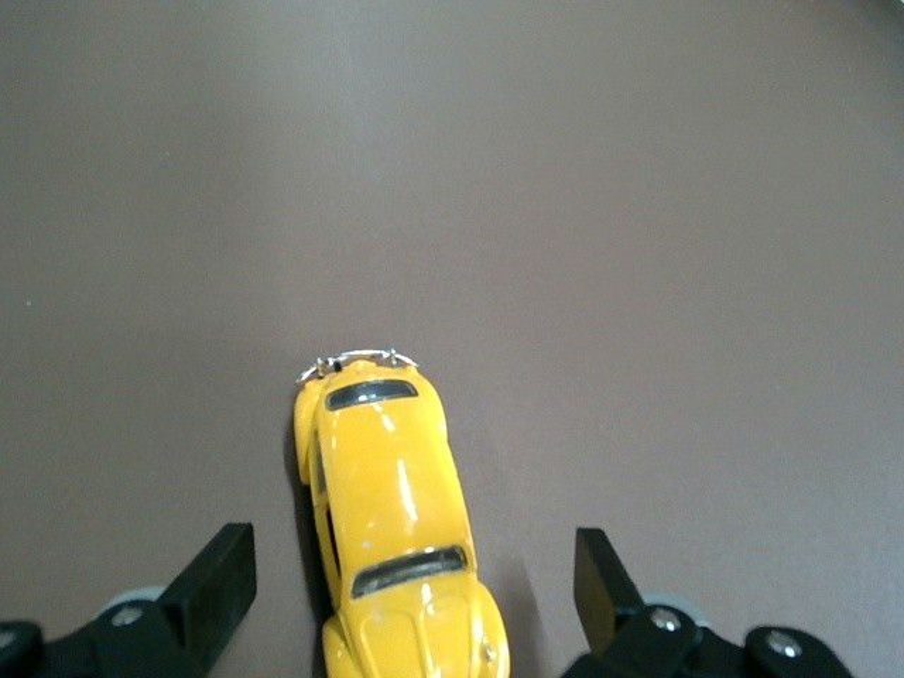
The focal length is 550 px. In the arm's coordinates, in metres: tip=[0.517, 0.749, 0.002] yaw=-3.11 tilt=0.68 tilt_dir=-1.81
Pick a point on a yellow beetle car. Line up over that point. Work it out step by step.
Yellow beetle car: at (415, 613)
Where the gripper would land: (419, 540)
Gap right in the image ≈ -0.003 m
Gap up in the image ≈ -0.021 m
Image right, in the arm's axes = (cos(yaw), sin(yaw)) = (cos(-3.11), sin(-3.11)) = (-1.000, -0.032)
Image up, in the arm's axes = (-sin(yaw), cos(yaw)) = (0.032, -1.000)
Move = gap right × image right + gap up × image up = -0.003 × (-1.000, -0.032) + (-0.021) × (0.032, -1.000) = (0.002, 0.021) m
Goal = tip + move = (0.517, 0.749) + (0.002, 0.021) = (0.519, 0.770) m
Distance to move = √(0.002² + 0.021²) = 0.021 m
Lined up to begin with (within 0.02 m)? 0.021 ≥ 0.02, so no
